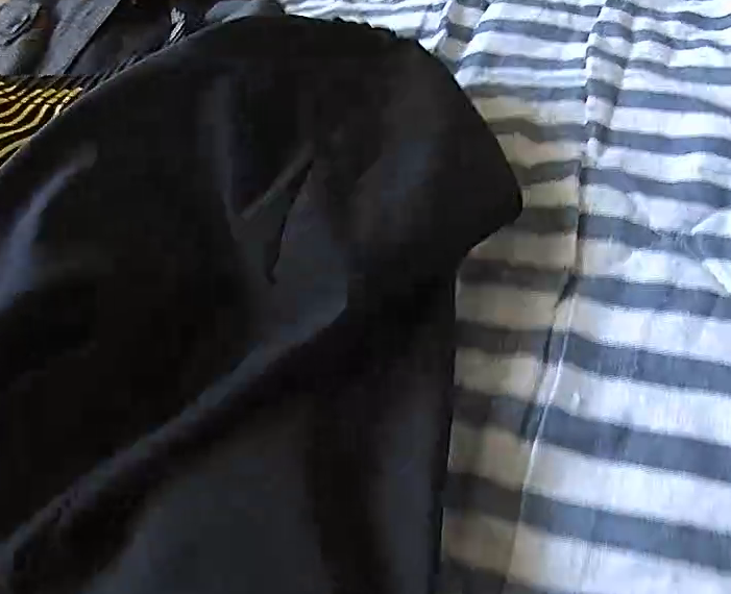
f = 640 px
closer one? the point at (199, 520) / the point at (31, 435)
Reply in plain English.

the point at (199, 520)

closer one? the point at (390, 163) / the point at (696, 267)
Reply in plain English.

the point at (696, 267)

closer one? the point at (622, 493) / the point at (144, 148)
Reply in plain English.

the point at (622, 493)

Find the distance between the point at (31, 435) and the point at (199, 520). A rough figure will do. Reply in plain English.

Close to 6 cm.

